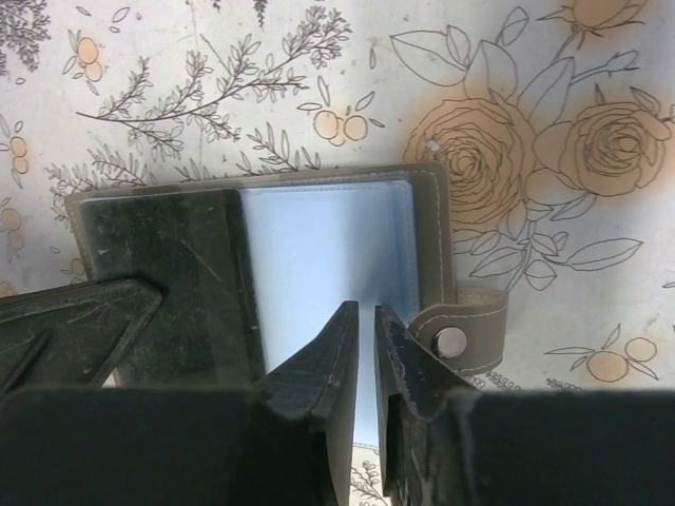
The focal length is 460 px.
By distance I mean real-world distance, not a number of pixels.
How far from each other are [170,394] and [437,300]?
0.124 metres

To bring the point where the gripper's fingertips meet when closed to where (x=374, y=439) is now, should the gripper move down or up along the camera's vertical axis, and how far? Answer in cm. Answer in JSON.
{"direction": "down", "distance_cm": 5.1}

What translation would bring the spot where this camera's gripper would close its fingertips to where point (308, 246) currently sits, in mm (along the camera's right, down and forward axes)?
(-19, -22, 14)

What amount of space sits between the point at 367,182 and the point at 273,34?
59 millimetres

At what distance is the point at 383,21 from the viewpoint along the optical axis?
0.455ft

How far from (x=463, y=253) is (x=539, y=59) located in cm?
6.1

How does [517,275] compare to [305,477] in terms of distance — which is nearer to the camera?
[305,477]

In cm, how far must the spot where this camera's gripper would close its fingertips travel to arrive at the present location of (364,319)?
1.2

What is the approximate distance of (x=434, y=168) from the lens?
14.3 cm

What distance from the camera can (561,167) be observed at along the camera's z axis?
0.129 meters

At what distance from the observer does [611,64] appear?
0.388 feet

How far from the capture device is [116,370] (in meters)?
0.201

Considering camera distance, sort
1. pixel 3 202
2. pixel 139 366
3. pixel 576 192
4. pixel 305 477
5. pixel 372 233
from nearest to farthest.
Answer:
1. pixel 305 477
2. pixel 576 192
3. pixel 372 233
4. pixel 139 366
5. pixel 3 202

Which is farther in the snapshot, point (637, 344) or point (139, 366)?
point (139, 366)

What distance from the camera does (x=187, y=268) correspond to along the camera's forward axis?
17.8 centimetres

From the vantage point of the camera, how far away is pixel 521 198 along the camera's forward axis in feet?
0.443

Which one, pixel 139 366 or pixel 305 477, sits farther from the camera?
pixel 139 366

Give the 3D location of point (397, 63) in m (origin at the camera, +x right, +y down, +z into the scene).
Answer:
(0.019, -0.058, 0.140)

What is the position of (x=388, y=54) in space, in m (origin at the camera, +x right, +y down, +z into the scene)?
(0.016, -0.061, 0.140)

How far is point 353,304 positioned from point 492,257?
46mm

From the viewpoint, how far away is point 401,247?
5.93 inches

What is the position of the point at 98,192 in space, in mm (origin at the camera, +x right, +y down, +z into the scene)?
(-100, -26, 198)

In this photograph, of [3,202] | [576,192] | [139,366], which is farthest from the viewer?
[3,202]

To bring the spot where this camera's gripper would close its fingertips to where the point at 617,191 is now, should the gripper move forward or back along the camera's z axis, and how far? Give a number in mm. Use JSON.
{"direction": "back", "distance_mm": 24}

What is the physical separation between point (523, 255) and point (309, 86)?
8.9 cm

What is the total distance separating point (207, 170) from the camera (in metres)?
0.176

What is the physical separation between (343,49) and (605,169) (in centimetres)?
8.7
